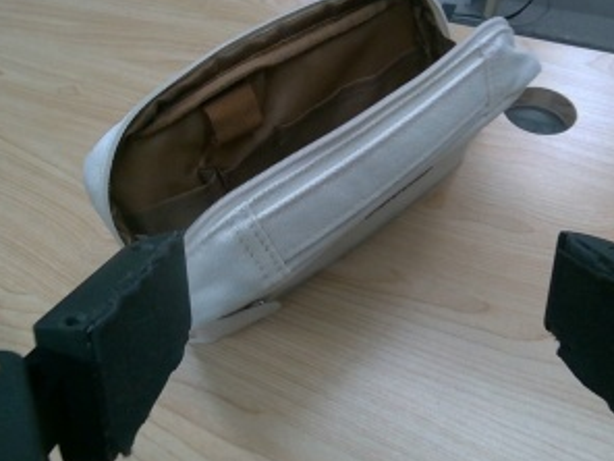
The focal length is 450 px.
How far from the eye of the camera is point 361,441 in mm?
204

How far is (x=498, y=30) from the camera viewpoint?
18.2 centimetres

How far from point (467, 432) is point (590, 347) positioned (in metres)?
0.142

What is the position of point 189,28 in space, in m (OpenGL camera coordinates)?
(-0.105, 0.182, -0.408)

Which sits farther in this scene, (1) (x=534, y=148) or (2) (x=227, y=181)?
(1) (x=534, y=148)

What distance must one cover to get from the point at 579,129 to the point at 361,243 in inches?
6.84

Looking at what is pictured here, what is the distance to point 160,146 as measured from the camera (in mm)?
201

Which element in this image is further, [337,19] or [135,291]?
[337,19]

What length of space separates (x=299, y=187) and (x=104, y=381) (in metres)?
0.098

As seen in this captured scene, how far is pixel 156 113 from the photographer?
0.631ft

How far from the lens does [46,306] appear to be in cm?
26.2

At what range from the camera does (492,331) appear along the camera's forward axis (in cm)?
22.5

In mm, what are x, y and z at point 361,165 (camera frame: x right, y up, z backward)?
(20, 23, -159)

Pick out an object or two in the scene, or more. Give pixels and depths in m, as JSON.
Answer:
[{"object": "pouch", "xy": [308, 165], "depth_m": 0.154}]

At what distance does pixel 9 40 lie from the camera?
0.426 meters

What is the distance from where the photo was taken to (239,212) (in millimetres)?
148

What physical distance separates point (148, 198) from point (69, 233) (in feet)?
0.375

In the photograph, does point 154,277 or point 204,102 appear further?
point 204,102
